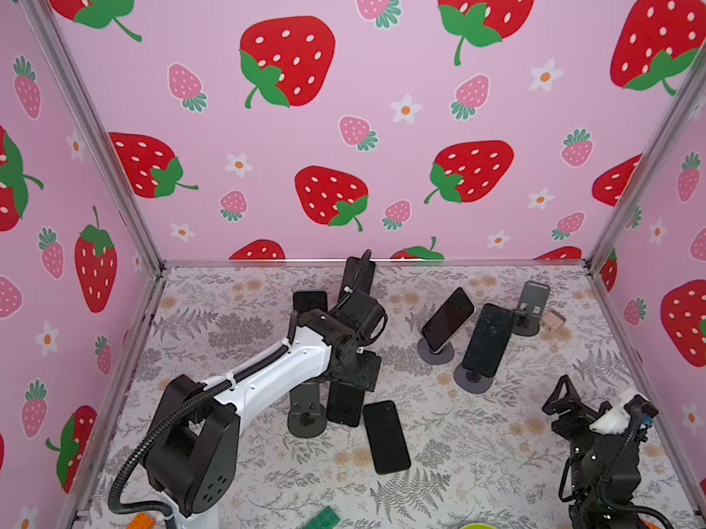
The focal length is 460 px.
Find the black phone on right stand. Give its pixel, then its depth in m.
(490, 337), 0.938 m
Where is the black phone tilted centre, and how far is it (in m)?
(457, 305), 0.972 m
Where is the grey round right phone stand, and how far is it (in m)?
(477, 384), 1.003 m
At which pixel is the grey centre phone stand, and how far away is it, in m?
(433, 359), 1.039 m
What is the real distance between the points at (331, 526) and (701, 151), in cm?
101.0
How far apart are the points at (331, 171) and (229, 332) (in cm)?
44.8
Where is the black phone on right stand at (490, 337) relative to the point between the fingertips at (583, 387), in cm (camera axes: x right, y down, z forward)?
-13.4, -8.3, 11.1
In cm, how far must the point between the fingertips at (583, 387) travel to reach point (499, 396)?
19.4
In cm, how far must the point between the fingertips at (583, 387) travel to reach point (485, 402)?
20.9
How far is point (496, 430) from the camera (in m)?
0.936
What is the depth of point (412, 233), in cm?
119.5
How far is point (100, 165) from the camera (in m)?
0.992
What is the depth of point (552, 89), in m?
0.919
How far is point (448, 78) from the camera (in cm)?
90.5
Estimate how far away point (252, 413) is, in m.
0.532
